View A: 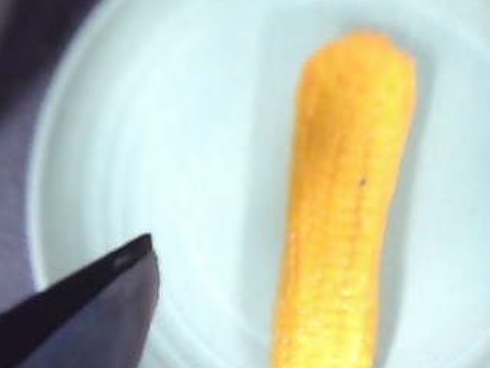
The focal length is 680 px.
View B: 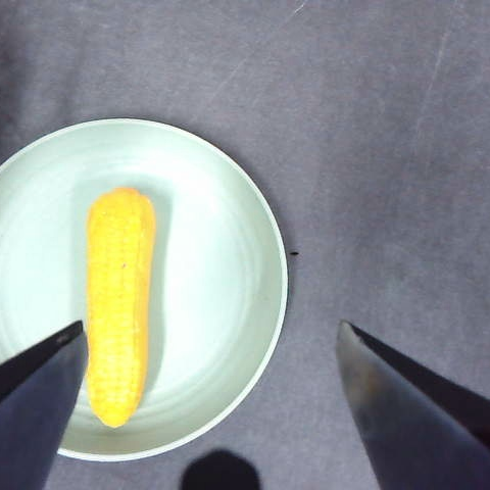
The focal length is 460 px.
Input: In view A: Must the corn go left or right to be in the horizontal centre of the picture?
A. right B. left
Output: B. left
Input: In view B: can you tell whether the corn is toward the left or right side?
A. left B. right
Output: A. left
